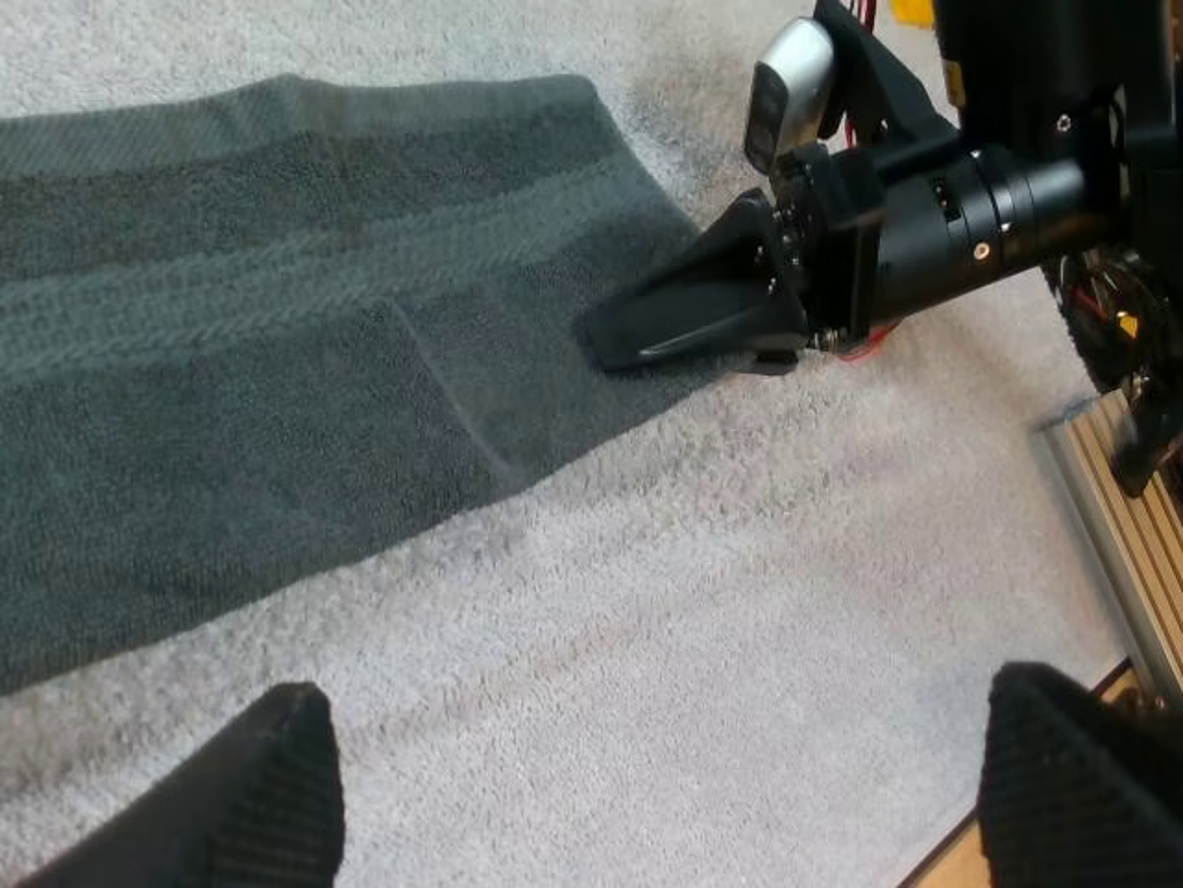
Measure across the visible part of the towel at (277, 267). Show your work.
True size ≈ 14.4 cm
Edges: (216, 96), (379, 550)
Size in the image = √((379 - 216)² + (550 - 96)²) = 482 px
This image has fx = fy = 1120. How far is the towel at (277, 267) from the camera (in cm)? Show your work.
Distance from the camera = focal length · true size / size in the image = 1120 · 14.4 / 482 = 33.5 cm
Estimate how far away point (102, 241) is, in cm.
30.1
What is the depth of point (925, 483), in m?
0.500
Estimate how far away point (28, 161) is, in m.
0.295
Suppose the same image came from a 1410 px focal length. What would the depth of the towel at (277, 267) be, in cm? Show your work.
Distance from the camera = focal length · true size / size in the image = 1410 · 14.4 / 482 = 42.1 cm
